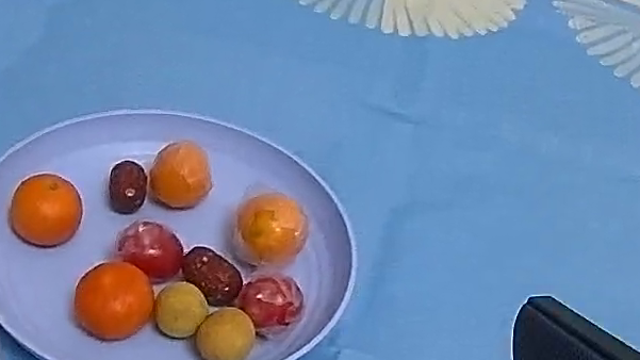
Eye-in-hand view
Right or left: which direction should I push the large orange seen at (112, 298) to close its gap with the photo's centre line?

right

Suppose the photo fades out column by column, beginning on the left. Is the round orange fruit seen at (47, 207) gone before the middle of the picture?

yes

